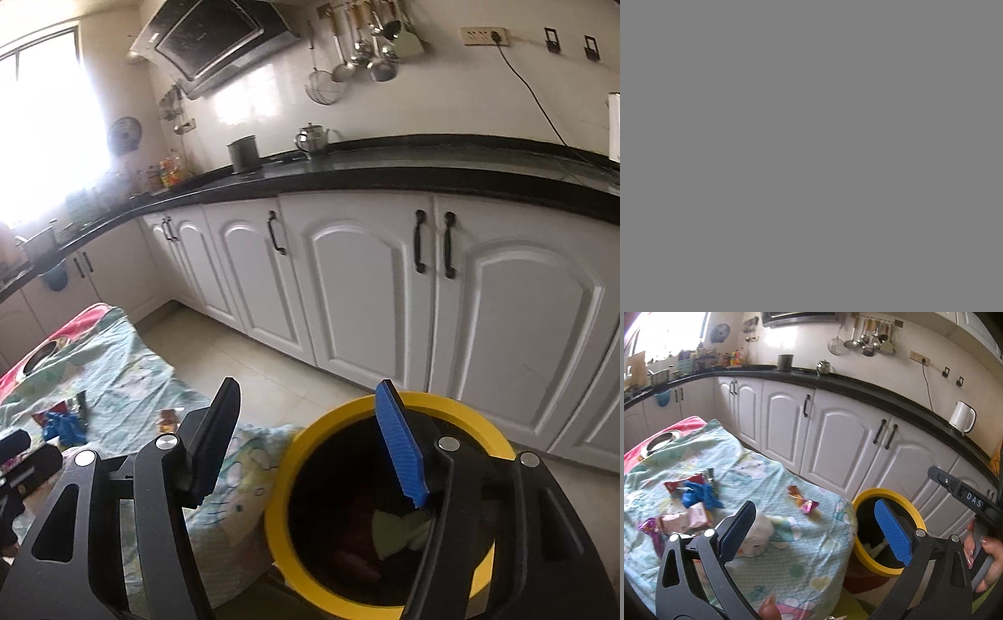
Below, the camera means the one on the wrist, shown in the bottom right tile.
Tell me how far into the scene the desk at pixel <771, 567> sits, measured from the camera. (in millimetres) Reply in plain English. Approximately 166 mm.
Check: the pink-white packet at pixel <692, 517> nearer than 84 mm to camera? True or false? False.
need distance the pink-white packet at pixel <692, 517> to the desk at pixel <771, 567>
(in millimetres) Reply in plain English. Around 149 mm.
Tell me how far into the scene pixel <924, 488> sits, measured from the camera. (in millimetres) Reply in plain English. Maybe 585 mm.
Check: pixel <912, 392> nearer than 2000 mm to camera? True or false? True.
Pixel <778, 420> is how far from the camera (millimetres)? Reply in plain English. About 896 mm.
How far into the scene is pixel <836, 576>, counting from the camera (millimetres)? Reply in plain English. Around 174 mm.
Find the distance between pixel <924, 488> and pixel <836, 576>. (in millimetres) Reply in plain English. The distance is about 679 mm.
